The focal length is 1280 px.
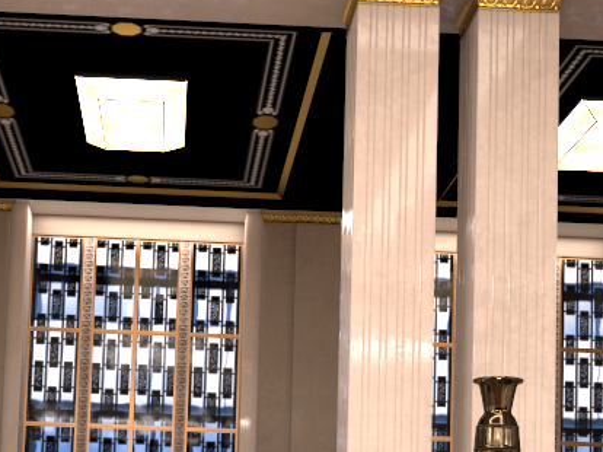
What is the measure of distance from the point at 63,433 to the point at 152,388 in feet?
4.57

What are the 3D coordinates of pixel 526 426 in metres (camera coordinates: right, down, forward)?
(1.87, 1.65, 10.70)

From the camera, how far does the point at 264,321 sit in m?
17.6

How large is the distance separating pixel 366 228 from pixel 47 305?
8.13 meters

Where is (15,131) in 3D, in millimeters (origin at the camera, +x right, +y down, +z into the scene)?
(-3410, -1107, 15577)

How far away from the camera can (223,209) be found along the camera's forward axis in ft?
58.8

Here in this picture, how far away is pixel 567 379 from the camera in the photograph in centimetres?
1843

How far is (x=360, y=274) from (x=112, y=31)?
3.80m

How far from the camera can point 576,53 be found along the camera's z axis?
43.6 ft

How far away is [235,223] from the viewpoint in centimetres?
1852

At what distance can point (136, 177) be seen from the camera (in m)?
17.1

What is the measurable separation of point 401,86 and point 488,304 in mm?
1993

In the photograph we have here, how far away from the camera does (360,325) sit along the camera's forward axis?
1078cm

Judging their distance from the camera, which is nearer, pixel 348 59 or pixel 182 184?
pixel 348 59

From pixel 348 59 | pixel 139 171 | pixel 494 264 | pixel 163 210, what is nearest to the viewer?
pixel 494 264

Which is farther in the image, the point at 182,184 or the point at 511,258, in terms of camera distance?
the point at 182,184

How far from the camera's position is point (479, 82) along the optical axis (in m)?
11.5

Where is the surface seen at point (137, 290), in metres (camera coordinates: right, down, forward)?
(-2.30, 0.90, 18.14)

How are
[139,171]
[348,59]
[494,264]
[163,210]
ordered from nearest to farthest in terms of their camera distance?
[494,264]
[348,59]
[139,171]
[163,210]

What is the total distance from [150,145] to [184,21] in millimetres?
3281

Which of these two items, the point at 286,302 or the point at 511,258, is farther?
the point at 286,302

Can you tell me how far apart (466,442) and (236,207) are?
7.72 meters

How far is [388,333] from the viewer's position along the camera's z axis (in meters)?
10.8
